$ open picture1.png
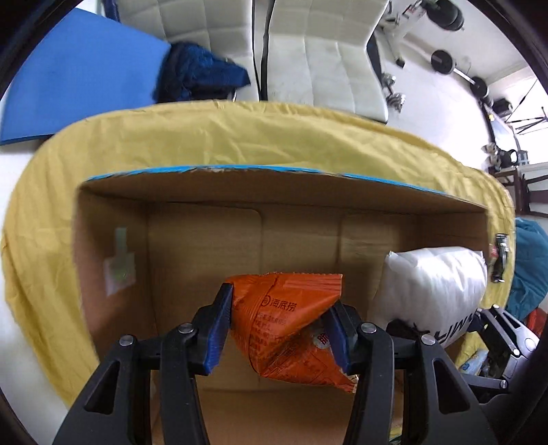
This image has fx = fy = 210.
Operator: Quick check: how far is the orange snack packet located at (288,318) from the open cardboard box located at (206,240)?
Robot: 13.1 cm
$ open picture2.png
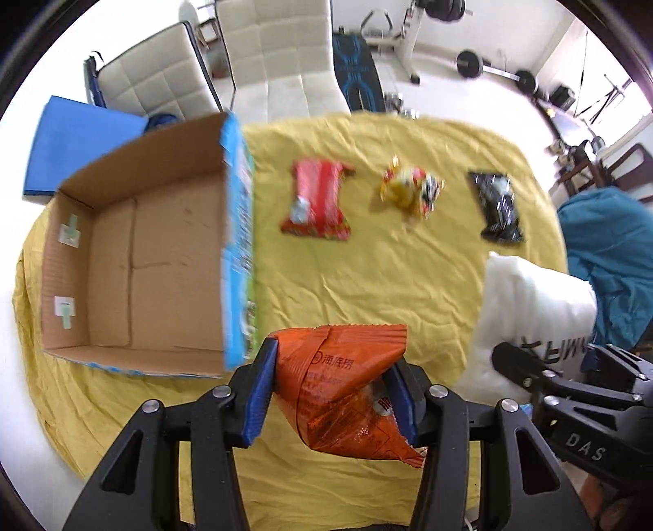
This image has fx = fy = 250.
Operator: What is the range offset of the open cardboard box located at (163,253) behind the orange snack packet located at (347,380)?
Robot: 20.0 cm
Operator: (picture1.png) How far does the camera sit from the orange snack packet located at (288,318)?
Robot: 8.8 cm
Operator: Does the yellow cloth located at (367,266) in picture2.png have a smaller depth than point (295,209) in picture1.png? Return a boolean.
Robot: false
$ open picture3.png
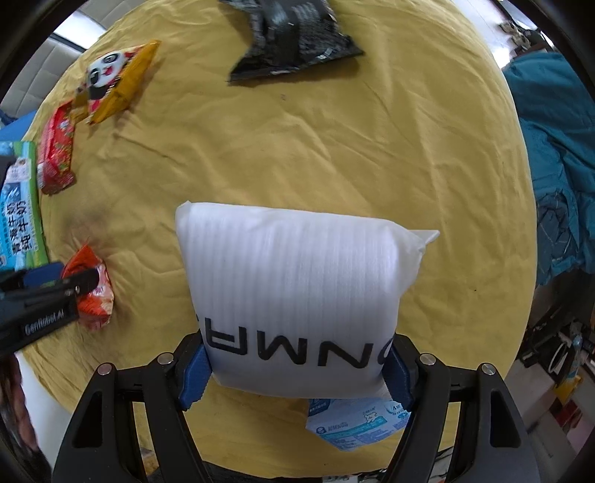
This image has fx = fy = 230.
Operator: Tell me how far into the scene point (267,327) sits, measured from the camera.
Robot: 8.5 cm
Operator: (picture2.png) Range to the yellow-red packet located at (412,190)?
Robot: 27.5 cm
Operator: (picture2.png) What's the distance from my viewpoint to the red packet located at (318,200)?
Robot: 27.8 cm
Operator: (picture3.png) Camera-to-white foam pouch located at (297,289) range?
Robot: 8.2 cm
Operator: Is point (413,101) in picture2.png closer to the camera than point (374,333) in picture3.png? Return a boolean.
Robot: false
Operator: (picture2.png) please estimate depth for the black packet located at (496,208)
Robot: 29.2 cm
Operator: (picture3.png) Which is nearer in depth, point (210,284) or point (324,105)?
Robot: point (210,284)
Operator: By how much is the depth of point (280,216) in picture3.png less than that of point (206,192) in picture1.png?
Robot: 5.7 cm
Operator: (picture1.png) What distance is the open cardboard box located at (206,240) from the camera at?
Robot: 19.3 cm
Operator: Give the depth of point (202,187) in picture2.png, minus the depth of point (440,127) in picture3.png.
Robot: 13.9 cm
